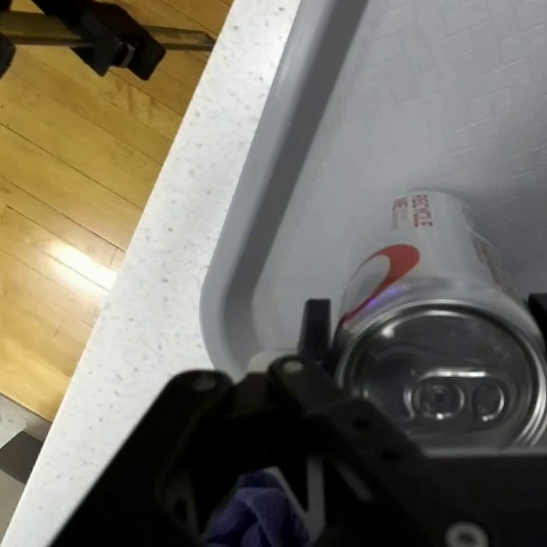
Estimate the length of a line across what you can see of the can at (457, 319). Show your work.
True size ~ 4.9 cm
Edge pixels: (339, 319), (532, 319)
Apparent size = 532 - 339 = 193 px
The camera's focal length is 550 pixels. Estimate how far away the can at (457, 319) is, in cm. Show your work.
Depth = focal length * true size / apparent size = 550 * 4.9 / 193 = 14.0 cm
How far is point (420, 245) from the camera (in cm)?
16.5
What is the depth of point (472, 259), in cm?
15.8
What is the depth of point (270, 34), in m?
0.220
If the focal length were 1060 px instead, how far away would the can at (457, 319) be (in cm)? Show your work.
Depth = focal length * true size / apparent size = 1060 * 4.9 / 193 = 26.9 cm
